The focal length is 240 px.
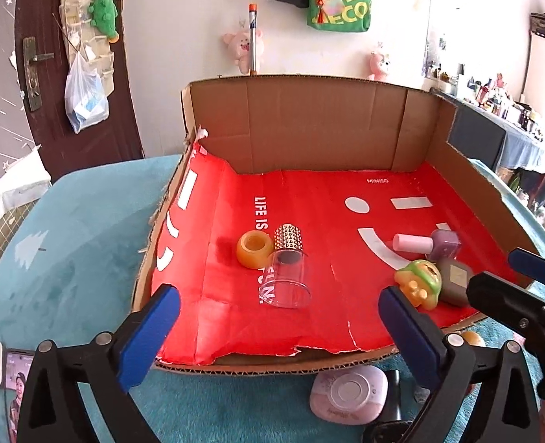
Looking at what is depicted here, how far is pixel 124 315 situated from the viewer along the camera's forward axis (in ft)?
0.59

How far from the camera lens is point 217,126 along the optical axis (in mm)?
287

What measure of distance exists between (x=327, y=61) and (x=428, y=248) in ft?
4.13

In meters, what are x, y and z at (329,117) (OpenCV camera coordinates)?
(0.073, -0.134, 0.287)

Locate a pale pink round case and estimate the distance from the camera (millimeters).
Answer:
(348, 395), 119 millimeters

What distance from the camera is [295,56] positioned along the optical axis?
3.465 ft

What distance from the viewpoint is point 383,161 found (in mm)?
333

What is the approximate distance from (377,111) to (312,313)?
26.5 centimetres

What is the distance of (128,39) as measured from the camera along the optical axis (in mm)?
857

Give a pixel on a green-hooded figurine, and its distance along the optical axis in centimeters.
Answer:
(417, 281), 16.8 centimeters

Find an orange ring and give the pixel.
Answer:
(254, 248)

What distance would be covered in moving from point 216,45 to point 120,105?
58.9 cm

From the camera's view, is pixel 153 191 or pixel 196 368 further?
pixel 153 191

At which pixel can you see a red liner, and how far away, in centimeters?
[319,211], 27.6 centimeters

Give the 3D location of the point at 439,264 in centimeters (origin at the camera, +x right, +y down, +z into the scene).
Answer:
(16.7, 4.4, 19.8)

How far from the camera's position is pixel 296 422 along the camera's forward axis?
0.408 ft

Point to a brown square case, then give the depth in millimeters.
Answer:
(455, 279), 181 millimeters

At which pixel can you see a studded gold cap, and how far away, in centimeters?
(288,238), 21.7 centimeters

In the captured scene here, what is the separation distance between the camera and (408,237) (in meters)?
0.21

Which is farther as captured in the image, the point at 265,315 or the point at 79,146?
the point at 79,146

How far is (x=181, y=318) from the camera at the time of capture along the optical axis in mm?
161

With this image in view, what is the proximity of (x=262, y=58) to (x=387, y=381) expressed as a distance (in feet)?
4.37

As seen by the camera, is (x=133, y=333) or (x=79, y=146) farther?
(x=79, y=146)
